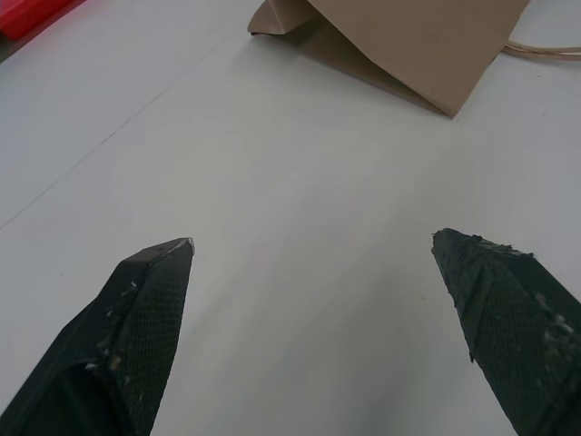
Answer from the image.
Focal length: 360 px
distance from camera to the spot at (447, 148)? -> 19.3cm
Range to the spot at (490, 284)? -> 7.5cm
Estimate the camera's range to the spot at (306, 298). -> 16.4cm
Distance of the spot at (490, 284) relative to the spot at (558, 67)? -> 19.9cm
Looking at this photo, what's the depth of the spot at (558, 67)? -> 20.5cm
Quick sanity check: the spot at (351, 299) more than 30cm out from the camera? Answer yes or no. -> No
